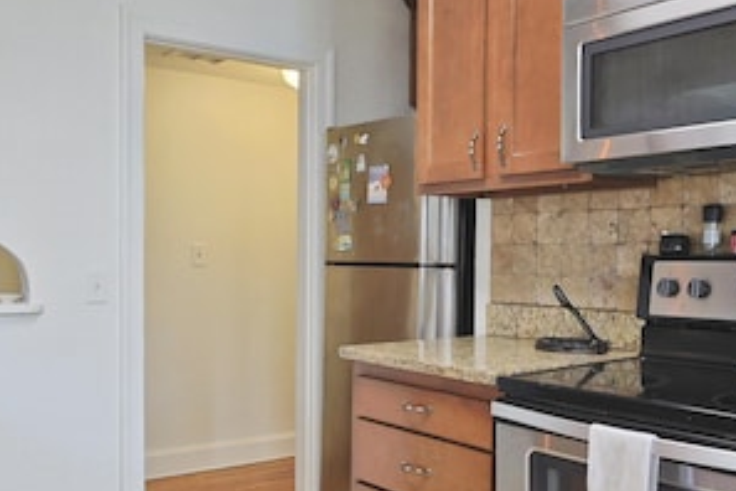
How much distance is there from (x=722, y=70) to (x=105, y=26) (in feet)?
6.75

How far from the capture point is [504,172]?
2440 millimetres

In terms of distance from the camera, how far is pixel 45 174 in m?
2.82

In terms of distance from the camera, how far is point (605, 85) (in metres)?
2.12

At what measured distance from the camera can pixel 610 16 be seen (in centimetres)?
209

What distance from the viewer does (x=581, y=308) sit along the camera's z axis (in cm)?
256

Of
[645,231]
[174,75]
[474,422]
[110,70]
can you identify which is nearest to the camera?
[474,422]

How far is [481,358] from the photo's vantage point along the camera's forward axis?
7.28 feet

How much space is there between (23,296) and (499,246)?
1.64 m

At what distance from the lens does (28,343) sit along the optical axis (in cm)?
278

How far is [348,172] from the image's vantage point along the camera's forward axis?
3355 millimetres

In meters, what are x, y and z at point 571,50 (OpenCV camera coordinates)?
(0.52, -0.49, 2.18)

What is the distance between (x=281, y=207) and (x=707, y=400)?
135 inches

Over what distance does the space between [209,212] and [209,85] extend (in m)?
0.68

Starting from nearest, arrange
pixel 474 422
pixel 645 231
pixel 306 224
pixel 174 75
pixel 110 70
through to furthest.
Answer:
pixel 474 422
pixel 645 231
pixel 110 70
pixel 306 224
pixel 174 75

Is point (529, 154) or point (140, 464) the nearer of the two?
point (529, 154)

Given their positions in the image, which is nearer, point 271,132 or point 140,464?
point 140,464

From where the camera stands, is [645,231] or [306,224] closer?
[645,231]

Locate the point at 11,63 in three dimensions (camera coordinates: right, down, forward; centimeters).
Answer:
(-119, -60, 276)

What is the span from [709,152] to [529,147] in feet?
1.78

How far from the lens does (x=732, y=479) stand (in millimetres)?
1475

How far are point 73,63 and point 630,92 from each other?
187 centimetres

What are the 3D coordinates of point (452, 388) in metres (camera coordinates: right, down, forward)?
(0.21, 0.36, 2.08)
